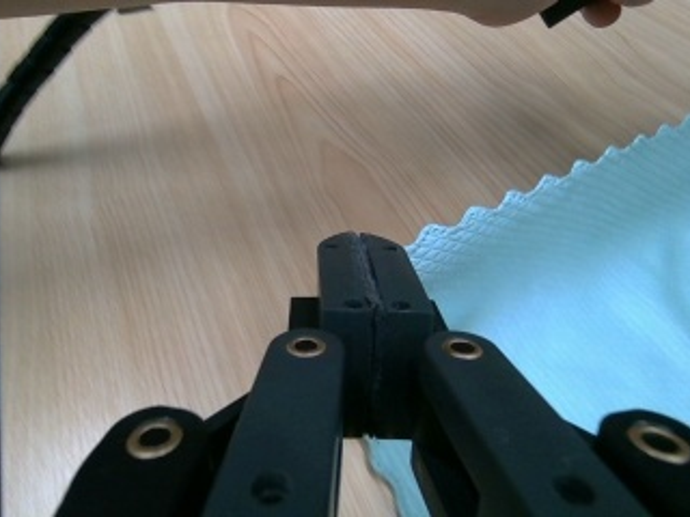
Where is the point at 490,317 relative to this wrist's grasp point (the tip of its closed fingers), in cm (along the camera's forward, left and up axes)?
(5.2, -4.8, -1.4)

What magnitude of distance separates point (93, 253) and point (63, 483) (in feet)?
0.263

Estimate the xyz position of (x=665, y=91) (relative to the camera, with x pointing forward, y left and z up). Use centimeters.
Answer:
(27.2, -17.9, 9.4)

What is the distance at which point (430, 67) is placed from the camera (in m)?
0.266

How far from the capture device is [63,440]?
0.128m

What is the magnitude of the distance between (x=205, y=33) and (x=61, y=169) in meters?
0.127

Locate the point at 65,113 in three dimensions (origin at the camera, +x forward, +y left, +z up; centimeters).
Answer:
(21.5, 13.3, 7.0)

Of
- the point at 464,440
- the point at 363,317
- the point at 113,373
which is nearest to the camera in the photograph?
the point at 464,440

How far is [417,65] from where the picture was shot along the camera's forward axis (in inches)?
10.49

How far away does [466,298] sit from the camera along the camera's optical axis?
0.536ft

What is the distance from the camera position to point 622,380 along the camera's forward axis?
0.158 metres

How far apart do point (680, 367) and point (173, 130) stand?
22.1 centimetres

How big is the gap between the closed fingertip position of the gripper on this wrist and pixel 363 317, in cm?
3.3

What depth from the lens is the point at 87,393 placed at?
0.137m

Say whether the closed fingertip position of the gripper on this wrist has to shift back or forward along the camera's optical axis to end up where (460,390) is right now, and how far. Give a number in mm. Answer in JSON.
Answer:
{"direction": "back", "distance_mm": 49}

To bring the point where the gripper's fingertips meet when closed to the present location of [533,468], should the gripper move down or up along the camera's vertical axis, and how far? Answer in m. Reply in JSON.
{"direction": "down", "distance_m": 0.016}

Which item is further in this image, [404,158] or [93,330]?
[404,158]

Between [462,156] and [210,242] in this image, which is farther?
[462,156]

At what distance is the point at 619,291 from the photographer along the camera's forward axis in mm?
179

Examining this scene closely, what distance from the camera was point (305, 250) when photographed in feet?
0.584

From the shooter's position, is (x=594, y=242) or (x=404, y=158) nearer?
(x=594, y=242)

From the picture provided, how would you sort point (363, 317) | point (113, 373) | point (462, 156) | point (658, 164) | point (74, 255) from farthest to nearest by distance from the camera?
point (462, 156)
point (658, 164)
point (74, 255)
point (113, 373)
point (363, 317)

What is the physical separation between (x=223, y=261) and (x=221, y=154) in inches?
2.40

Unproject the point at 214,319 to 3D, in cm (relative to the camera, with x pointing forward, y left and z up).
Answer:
(15.6, 4.4, -2.1)

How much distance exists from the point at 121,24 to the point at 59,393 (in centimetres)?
22.7

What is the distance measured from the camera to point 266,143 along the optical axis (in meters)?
0.215

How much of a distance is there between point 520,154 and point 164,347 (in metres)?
0.179
